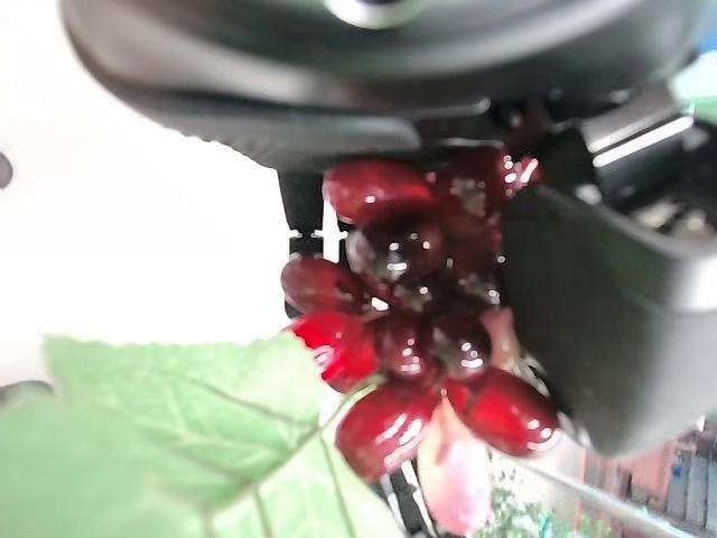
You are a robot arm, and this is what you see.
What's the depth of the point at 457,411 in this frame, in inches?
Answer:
The point at 457,411 sits about 3.0 inches away.
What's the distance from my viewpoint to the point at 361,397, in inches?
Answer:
3.1 inches or so.
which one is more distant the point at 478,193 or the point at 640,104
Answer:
The point at 478,193, it's more distant.
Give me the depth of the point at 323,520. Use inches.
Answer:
About 2.9 inches.
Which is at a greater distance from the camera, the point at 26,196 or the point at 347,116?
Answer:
It would be the point at 26,196.
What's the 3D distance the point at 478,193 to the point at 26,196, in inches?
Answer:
Around 24.8 inches, point to point.
